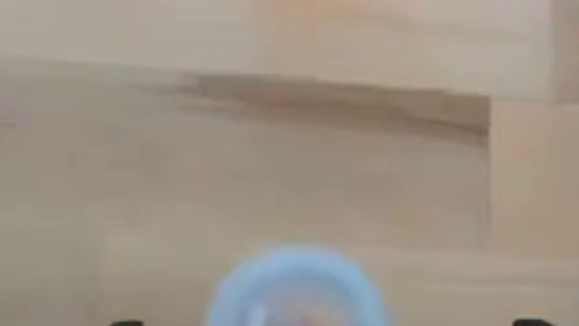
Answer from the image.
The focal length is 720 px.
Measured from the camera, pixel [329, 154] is 193 millimeters away.
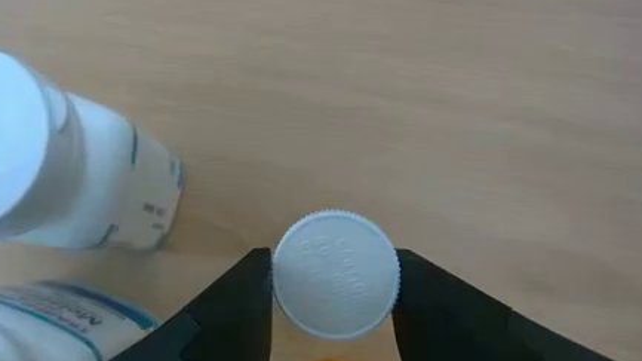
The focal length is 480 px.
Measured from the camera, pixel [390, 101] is 176 millimeters away.
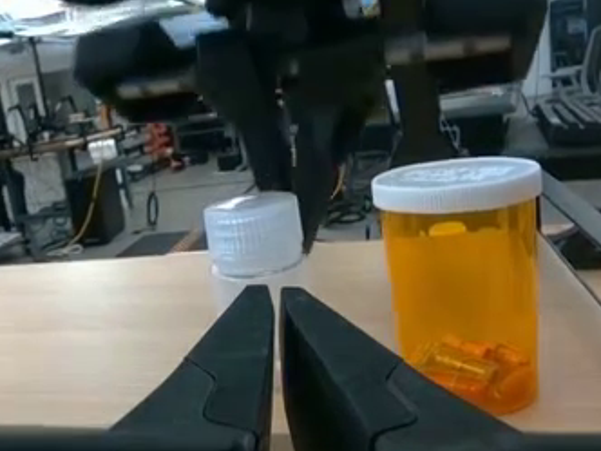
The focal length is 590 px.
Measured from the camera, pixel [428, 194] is 163 millimeters away.
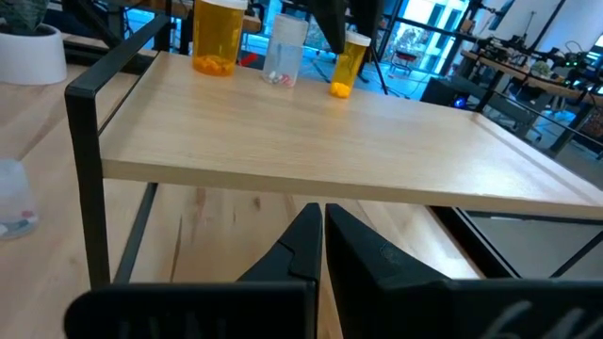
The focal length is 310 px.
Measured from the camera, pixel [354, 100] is 324 millimeters away.
